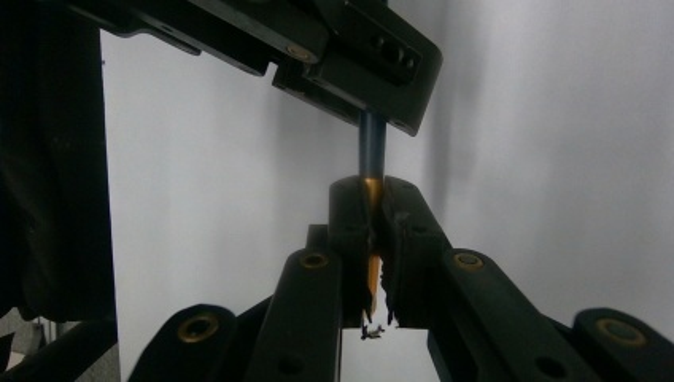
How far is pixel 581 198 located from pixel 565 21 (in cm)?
7.6

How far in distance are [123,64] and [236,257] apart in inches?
4.96

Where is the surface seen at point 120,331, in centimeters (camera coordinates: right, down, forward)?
(-14.0, 9.1, 22.1)

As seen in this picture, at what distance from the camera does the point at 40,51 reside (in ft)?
0.661

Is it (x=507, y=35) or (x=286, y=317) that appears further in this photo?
(x=507, y=35)

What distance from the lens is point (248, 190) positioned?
0.614 feet

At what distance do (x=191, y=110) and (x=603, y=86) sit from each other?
196 millimetres

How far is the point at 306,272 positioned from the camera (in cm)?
6.7

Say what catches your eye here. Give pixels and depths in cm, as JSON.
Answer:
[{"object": "thin dark-blue pen", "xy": [371, 150], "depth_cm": 8.6}]

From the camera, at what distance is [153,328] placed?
215 millimetres

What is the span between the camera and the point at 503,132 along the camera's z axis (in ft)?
0.509

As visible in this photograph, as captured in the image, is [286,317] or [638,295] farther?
[638,295]

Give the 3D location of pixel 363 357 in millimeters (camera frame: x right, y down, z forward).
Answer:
(14, 90, 185)

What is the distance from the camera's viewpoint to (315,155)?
0.176 meters

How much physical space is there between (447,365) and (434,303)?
0.040 ft

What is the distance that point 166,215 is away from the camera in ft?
0.660

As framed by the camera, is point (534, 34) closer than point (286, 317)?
No

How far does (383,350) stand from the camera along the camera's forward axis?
18.2 centimetres
